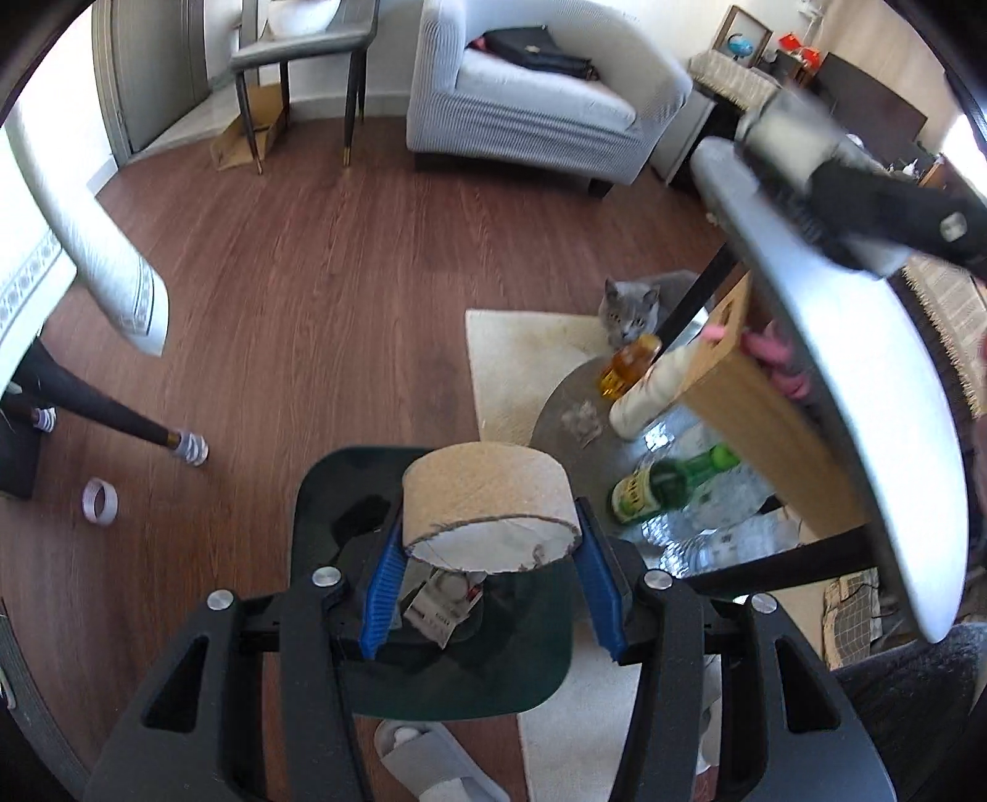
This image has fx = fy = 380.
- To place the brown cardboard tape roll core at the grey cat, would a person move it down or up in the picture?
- up
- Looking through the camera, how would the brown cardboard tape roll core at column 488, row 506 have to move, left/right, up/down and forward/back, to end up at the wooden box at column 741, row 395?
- 0.193 m to the right, then 0.033 m up, then 0.160 m forward
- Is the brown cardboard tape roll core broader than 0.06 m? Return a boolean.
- false
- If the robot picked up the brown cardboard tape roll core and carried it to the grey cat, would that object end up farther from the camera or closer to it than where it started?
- farther
